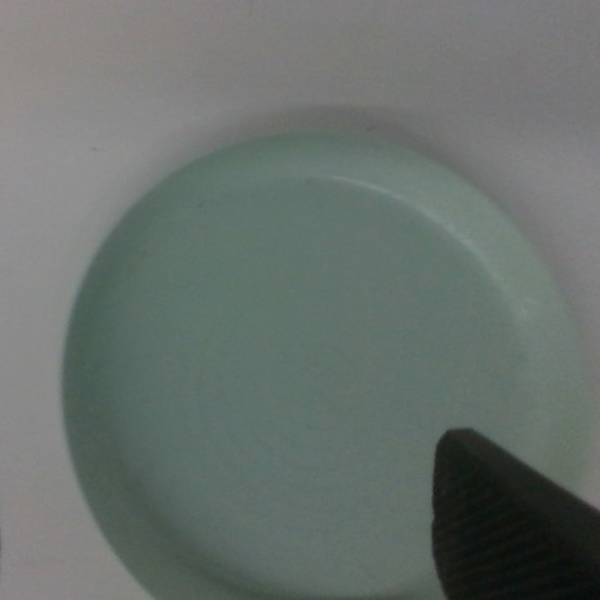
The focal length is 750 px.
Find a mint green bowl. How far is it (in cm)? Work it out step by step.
Location: (322, 317)
Edges: (64, 366), (584, 366)
Span in pixels = 584 - 64 = 520 px
Real span ≈ 18.5 cm
Distance = focal length * real span / span in pixels = 750 * 18.5 / 520 = 26.7 cm
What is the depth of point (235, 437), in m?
0.26
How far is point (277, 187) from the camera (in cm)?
28.5
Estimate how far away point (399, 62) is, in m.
0.31
